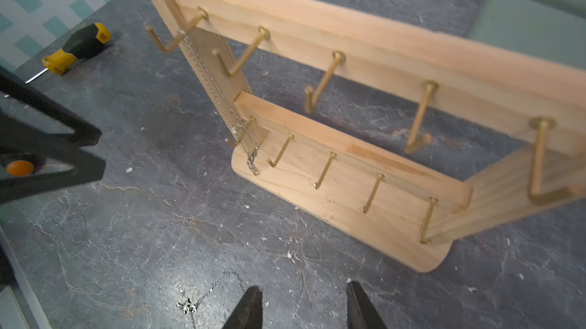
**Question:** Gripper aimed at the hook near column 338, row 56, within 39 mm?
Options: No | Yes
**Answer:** No

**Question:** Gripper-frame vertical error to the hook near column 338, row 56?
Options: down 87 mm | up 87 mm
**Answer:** up 87 mm

